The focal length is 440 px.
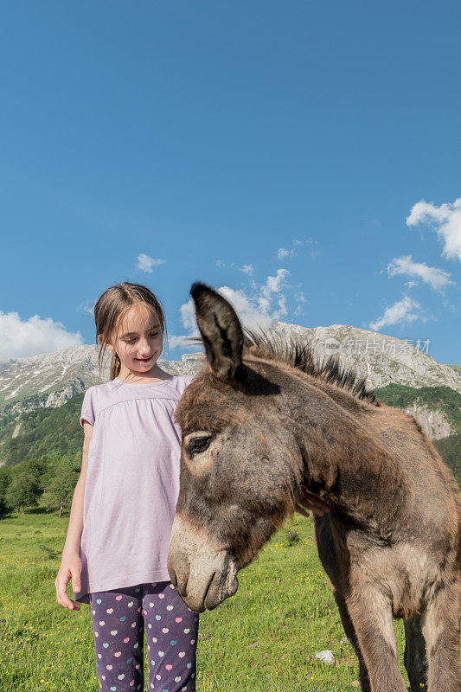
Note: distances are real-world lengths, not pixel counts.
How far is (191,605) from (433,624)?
5.43 ft

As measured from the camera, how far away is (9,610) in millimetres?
12219

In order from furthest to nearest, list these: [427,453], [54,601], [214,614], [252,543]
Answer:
[54,601]
[214,614]
[427,453]
[252,543]

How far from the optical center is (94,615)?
9.01 feet

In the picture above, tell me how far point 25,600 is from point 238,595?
7.79m

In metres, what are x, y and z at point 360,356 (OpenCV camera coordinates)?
(1.29, 0.11, 4.34)

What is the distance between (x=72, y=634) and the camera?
9523mm

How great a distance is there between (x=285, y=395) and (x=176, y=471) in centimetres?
92

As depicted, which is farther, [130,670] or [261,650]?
[261,650]

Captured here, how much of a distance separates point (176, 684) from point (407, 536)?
5.50 ft

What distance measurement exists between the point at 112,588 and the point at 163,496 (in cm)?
60

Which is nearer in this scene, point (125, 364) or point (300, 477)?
point (300, 477)

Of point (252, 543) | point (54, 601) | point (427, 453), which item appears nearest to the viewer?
point (252, 543)

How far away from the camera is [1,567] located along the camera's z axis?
21609mm

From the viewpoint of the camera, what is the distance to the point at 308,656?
684 cm

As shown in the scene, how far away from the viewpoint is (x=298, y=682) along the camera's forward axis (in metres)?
6.09

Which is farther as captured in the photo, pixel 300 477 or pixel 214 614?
pixel 214 614

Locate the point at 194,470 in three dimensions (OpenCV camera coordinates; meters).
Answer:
(-0.21, 0.74, 2.57)

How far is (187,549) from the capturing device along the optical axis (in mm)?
2461

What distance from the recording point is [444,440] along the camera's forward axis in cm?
532

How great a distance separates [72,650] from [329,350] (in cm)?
820

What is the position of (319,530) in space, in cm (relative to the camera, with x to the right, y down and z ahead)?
(81, 167, 395)

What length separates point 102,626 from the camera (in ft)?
8.77
